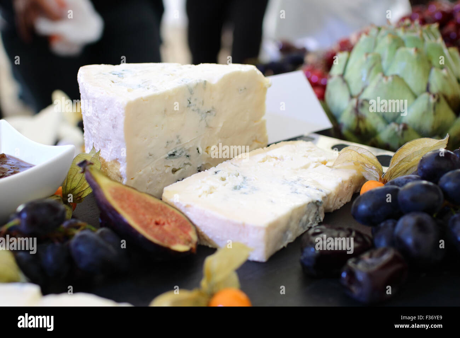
Edge to edge, the blue cheese wedge seen at (264, 196) spans five centimetres.
The range from the camera to the halved fig seen at (141, 216) is twenty-seven centimetres.
Looking at the papery physalis husk seen at (397, 160) and the white paper label card seen at (293, 108), the camera sits closer to the papery physalis husk.
